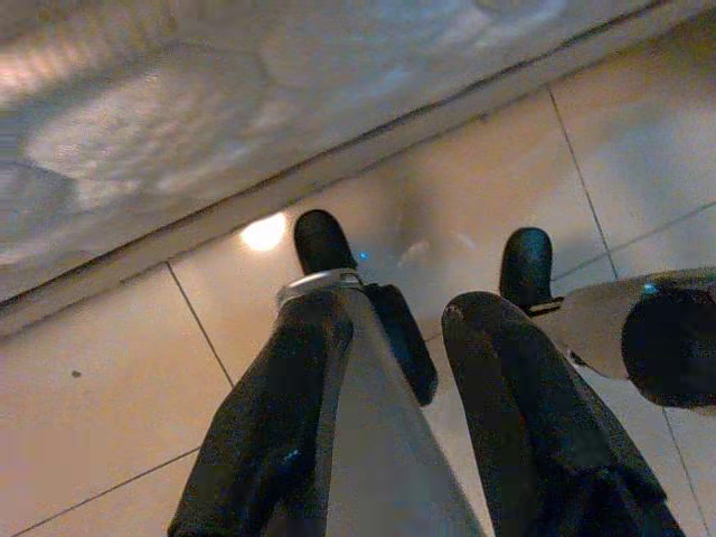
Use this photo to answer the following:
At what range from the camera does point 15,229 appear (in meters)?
0.191

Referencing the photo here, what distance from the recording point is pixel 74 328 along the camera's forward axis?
0.583m

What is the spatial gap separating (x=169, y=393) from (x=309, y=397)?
2.010 feet

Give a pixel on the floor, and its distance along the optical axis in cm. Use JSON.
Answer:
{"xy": [102, 425], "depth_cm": 61.0}

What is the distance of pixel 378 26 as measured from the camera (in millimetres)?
140

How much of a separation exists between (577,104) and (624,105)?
6.7cm

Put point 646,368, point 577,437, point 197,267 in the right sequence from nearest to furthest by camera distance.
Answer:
point 577,437
point 646,368
point 197,267

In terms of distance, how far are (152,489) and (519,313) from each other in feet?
2.283

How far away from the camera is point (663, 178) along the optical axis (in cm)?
62.3

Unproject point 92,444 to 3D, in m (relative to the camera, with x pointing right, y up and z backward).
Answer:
(-0.365, -0.237, -0.613)

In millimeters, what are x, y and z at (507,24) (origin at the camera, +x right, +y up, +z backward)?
(60, 101, -186)

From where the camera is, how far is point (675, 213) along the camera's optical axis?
24.89 inches

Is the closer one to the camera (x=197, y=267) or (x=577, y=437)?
(x=577, y=437)

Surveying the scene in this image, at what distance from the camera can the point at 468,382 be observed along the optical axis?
9.1 centimetres

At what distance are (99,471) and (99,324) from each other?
20.9 cm

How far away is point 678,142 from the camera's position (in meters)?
0.618

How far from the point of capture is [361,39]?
144mm
